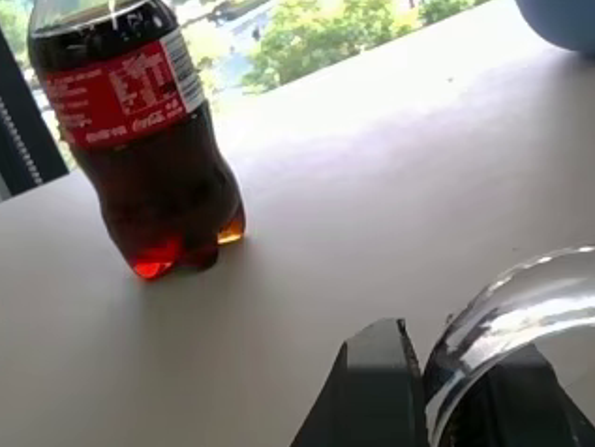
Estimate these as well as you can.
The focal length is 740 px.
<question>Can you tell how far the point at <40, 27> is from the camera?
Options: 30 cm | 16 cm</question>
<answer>30 cm</answer>
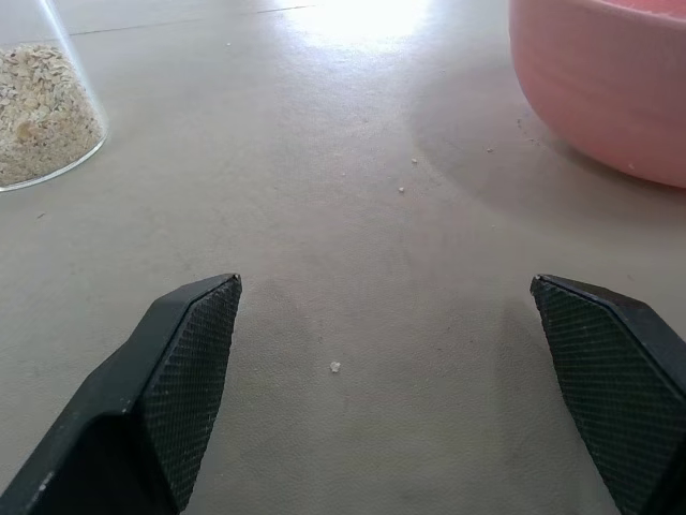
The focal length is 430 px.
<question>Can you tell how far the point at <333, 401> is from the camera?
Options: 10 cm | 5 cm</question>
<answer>10 cm</answer>
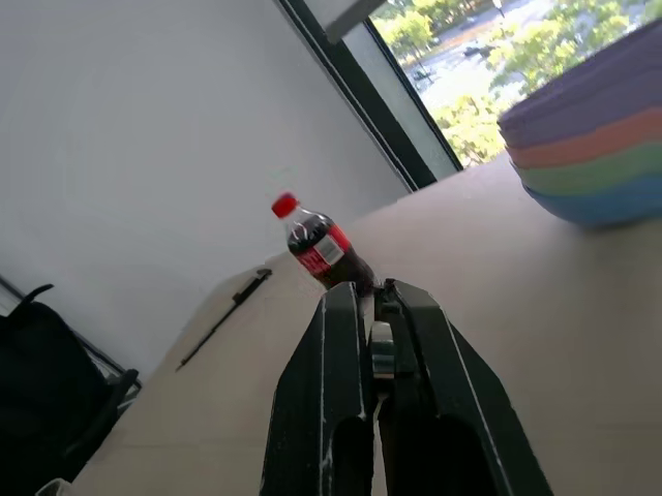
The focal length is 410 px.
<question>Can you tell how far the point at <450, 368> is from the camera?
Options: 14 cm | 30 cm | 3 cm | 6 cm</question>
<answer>6 cm</answer>
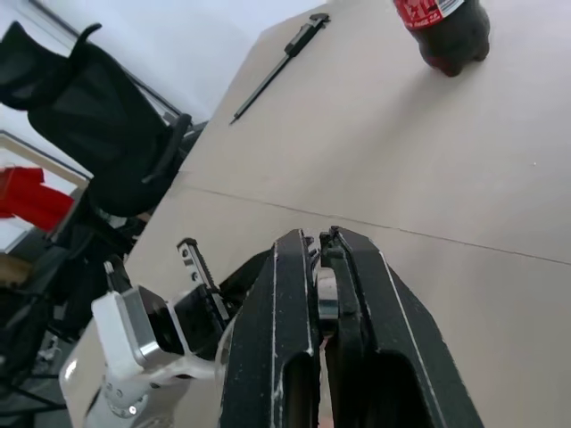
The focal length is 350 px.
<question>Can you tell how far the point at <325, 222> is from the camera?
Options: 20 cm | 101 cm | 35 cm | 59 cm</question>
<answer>35 cm</answer>
